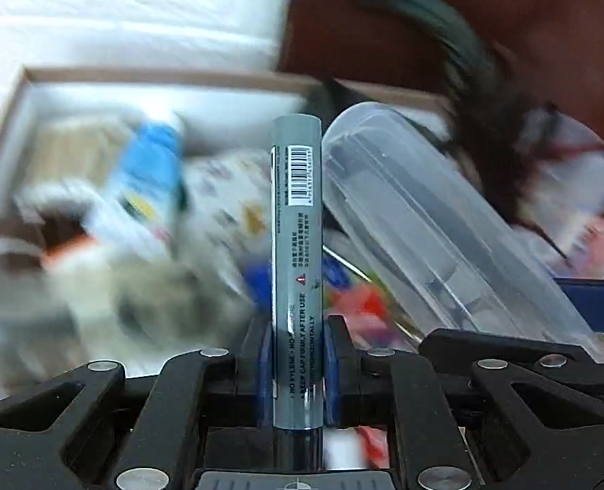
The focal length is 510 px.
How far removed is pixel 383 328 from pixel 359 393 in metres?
0.179

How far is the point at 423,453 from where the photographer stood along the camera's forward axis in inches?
2.75

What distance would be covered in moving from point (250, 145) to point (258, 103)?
36 mm

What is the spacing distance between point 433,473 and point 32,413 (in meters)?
0.068

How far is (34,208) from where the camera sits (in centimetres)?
28.0

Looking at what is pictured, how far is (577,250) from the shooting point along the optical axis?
391mm

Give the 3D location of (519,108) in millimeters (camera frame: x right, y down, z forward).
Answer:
(146, -89, 313)

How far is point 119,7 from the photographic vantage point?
31.9 cm

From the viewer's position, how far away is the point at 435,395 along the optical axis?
0.290ft

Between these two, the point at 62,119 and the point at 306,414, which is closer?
the point at 306,414

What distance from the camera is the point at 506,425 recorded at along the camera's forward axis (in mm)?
77

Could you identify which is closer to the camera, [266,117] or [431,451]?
[431,451]

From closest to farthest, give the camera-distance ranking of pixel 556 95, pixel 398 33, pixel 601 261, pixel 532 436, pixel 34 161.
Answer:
pixel 532 436
pixel 34 161
pixel 398 33
pixel 556 95
pixel 601 261

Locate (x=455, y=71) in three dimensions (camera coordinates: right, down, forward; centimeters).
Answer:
(10.6, -11.7, 32.5)

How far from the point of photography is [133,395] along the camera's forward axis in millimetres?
94

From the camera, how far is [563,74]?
1.121ft

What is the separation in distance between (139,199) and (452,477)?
0.801ft
